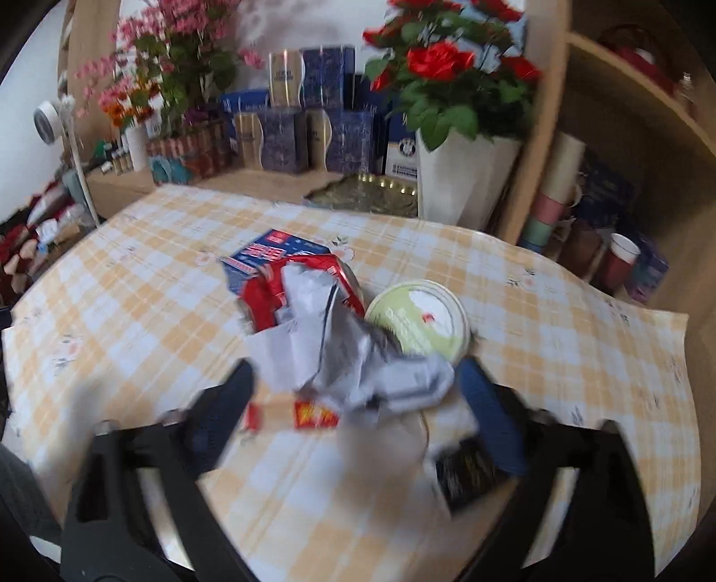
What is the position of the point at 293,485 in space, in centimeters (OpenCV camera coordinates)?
(-4.5, 13.6, 15.0)

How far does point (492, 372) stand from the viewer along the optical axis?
0.747 ft

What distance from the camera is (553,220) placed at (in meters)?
0.350

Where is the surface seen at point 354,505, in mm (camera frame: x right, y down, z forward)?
(-3, 147, 142)

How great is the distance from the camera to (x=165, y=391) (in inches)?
7.36

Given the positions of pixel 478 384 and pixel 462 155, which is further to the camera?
pixel 462 155

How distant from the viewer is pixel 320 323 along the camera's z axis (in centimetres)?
15.2

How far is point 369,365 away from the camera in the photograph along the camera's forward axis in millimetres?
174

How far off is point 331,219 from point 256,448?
333 millimetres

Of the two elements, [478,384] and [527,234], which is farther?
[527,234]

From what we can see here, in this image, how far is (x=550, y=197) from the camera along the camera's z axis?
0.327 meters

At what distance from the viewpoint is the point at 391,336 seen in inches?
8.39

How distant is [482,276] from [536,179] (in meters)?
0.155

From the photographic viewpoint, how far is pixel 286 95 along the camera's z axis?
0.541m

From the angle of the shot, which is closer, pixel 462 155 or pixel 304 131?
pixel 462 155

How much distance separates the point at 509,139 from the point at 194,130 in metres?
0.706

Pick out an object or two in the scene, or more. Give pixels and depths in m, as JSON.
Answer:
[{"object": "pale green round lid", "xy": [421, 320], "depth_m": 0.208}, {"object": "dark packet", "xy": [466, 470], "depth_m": 0.147}, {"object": "crumpled white paper", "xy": [358, 358], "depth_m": 0.172}]
